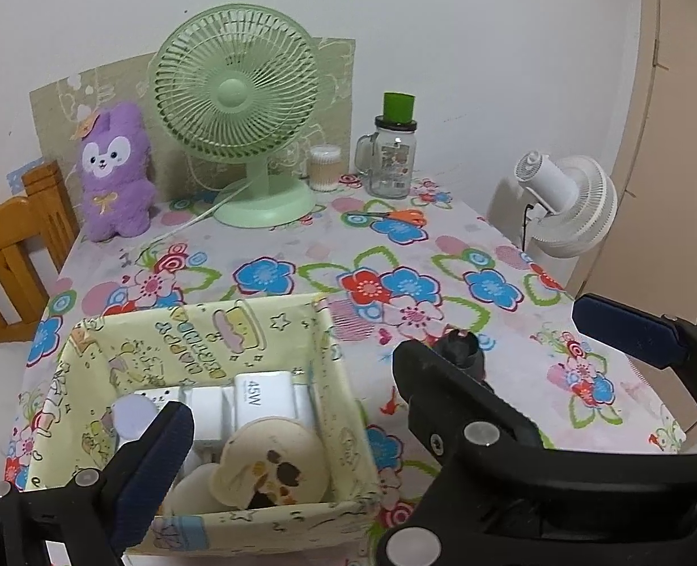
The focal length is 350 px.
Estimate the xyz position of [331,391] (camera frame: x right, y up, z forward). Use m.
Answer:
(-0.010, -0.066, 0.203)

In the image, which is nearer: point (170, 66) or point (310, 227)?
point (170, 66)

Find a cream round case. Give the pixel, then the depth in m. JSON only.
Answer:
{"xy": [266, 459], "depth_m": 0.197}

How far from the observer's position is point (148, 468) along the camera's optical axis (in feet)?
0.24

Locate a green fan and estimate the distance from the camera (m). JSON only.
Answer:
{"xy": [238, 99], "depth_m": 0.347}

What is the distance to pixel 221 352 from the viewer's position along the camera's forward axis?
0.25 meters

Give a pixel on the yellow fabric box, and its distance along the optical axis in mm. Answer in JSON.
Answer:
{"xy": [266, 527], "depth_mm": 121}

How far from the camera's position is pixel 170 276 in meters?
0.41

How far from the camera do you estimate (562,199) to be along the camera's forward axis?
28.36 inches

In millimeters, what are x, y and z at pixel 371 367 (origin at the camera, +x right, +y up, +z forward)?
(22, -78, 317)

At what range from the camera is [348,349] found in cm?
33.3

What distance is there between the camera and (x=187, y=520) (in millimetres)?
115

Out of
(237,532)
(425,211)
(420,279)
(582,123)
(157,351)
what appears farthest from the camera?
(582,123)

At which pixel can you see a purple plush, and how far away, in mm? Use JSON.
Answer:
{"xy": [113, 173], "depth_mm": 425}

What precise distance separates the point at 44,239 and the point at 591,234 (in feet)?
3.78

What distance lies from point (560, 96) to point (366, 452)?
1057mm

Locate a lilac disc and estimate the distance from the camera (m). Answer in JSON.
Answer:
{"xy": [131, 415], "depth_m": 0.212}

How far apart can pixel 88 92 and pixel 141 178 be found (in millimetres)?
204

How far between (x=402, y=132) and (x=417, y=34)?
258 mm

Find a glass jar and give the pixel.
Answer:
[391,162]

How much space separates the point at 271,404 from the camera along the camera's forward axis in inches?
9.40

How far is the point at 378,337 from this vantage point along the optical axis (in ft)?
1.14

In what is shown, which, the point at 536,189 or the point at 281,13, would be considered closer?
the point at 281,13
